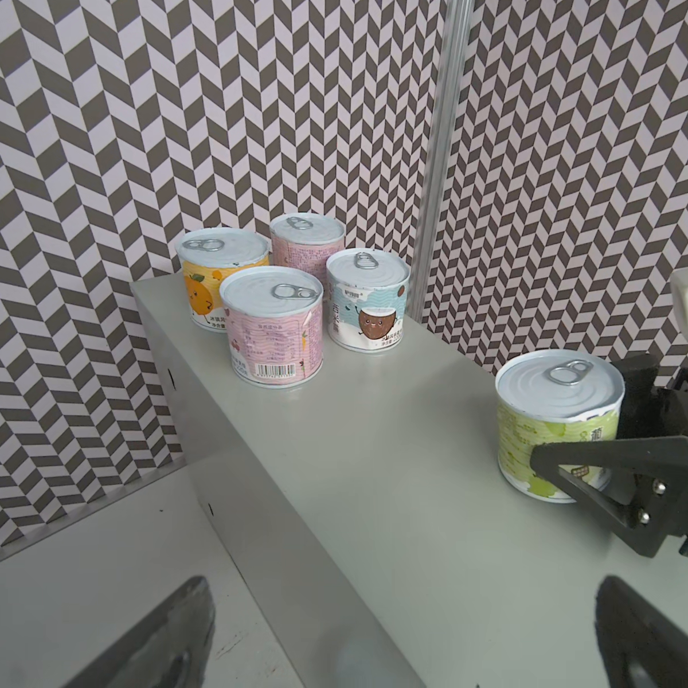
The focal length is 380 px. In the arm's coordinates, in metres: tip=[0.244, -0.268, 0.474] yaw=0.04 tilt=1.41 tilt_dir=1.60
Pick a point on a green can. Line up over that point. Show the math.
Green can: pixel (557, 410)
Going straight down, the gripper lands: below the picture
Gap right in the picture ≈ 0.100 m
Gap up in the picture ≈ 0.122 m
Picture right, in the arm's axes = (cos(yaw), sin(yaw)) = (cos(0.04), sin(0.04)) = (0.999, 0.040)
Picture up, in the arm's axes = (-sin(yaw), cos(yaw)) = (-0.040, 0.999)
Move = gap right × picture right + gap up × picture up = 0.100 × (0.999, 0.040) + 0.122 × (-0.040, 0.999) = (0.095, 0.126) m
Goal = tip + move = (0.244, -0.268) + (0.095, 0.126) = (0.339, -0.142) m
Length of the move = √(0.095² + 0.126²) = 0.158 m
Lined up already (within 0.02 m)? 0.158 ≥ 0.02, so no
